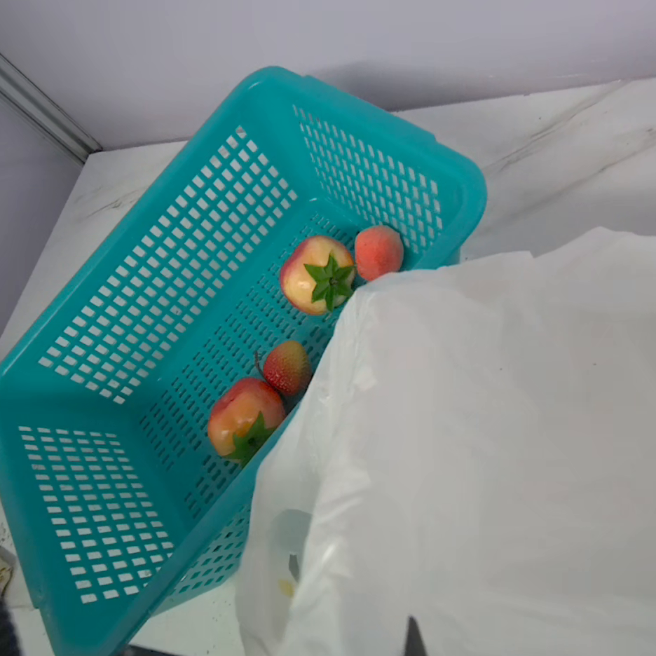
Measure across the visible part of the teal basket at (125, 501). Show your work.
Real size ≈ 35.8 cm
Edges: (30, 590), (374, 107)
Apparent size = √((374 - 30)² + (590 - 107)²) = 593 px
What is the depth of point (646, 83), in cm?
36.4
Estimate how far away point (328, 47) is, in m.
0.44
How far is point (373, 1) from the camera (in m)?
0.39
